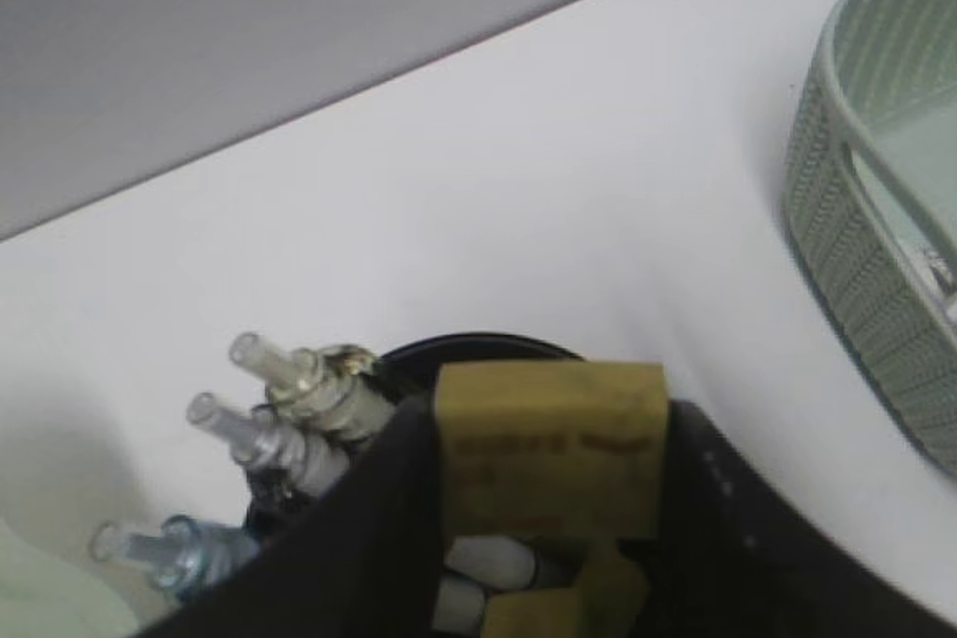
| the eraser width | 3.0 centimetres |
